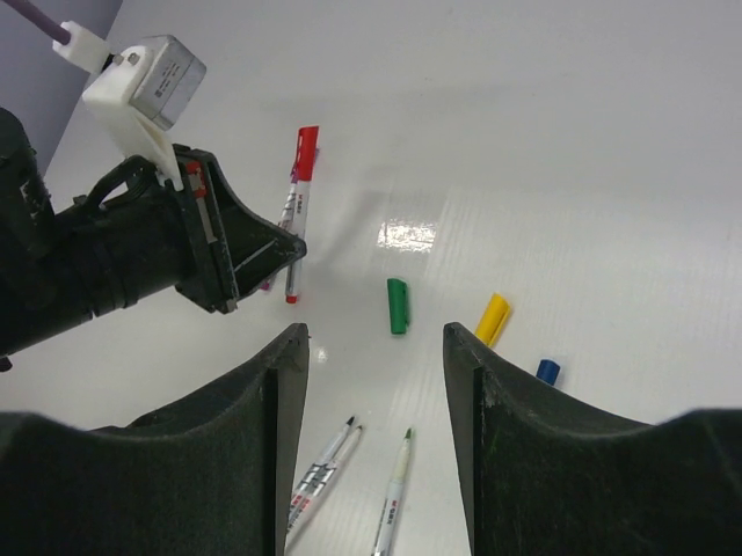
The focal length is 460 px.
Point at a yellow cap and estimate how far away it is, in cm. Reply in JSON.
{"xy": [495, 315], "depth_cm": 30.3}
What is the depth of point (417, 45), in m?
0.409
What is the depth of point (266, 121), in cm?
46.3
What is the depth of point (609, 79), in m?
0.325
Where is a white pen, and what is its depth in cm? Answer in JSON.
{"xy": [392, 504], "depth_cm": 29.9}
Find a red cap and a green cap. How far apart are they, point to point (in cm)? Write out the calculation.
Red cap: at (307, 133), depth ≈ 41.6 cm
Green cap: at (395, 286), depth ≈ 33.9 cm
Difference in the image plane ≈ 16.0 cm
Depth difference = 41.6 − 33.9 = 7.7 cm
Total distance = √(difference in the image plane² + depth difference²) = √(16.0² + 7.7²) = 17.8 cm
